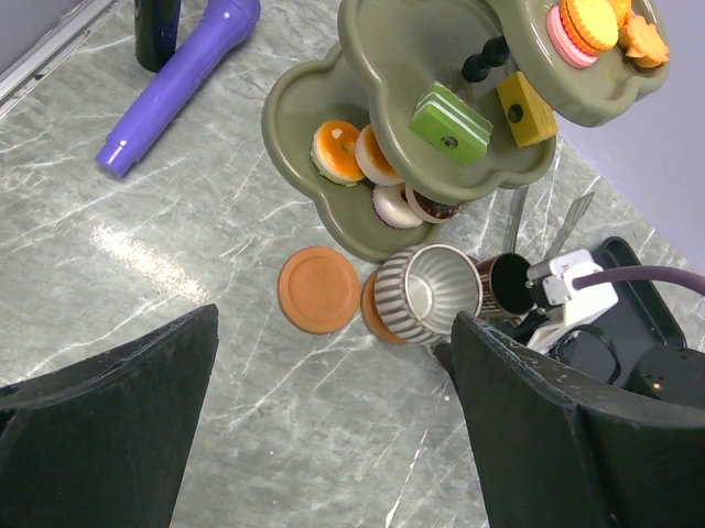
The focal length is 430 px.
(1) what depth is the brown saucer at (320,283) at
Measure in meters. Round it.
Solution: 0.45m
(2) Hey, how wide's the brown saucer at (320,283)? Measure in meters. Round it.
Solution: 0.09m
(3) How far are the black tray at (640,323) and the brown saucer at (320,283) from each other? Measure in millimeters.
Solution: 541mm
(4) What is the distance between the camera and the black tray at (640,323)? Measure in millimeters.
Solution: 672mm
